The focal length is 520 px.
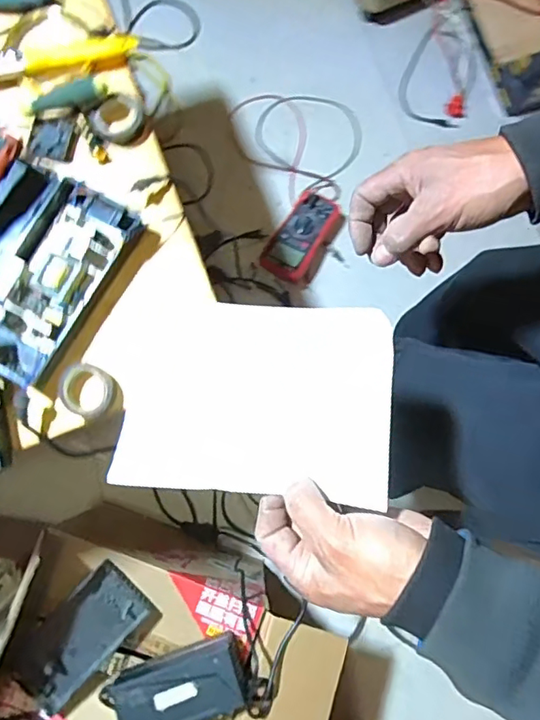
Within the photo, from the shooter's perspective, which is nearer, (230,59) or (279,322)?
(279,322)

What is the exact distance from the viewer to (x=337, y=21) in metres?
1.115

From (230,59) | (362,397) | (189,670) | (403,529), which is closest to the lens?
(403,529)

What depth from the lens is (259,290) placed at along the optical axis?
1025 mm

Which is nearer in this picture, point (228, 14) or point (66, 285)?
point (66, 285)

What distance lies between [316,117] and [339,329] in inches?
34.89

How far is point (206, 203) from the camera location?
107.9 cm

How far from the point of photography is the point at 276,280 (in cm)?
102.9

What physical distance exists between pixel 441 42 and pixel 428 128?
196 mm

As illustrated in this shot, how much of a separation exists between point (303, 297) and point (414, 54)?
0.599 m

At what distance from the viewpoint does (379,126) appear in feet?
3.588

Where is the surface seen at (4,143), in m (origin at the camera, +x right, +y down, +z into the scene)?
(-0.228, -0.186, 0.428)

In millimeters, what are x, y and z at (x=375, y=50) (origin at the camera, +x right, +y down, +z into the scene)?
(232, -682, 1110)

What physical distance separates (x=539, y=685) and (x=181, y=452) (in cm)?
23.8

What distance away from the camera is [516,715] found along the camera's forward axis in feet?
0.951

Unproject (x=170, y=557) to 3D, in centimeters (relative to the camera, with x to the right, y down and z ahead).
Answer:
(-14.6, 28.8, 77.8)

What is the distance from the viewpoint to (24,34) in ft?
1.601

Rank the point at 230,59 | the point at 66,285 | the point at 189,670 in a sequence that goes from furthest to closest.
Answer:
the point at 230,59 > the point at 189,670 > the point at 66,285

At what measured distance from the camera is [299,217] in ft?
3.307

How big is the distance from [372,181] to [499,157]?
9.2cm

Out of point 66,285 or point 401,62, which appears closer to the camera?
point 66,285

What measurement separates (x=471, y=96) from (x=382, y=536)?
1071mm

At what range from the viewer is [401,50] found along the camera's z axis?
110.2 centimetres
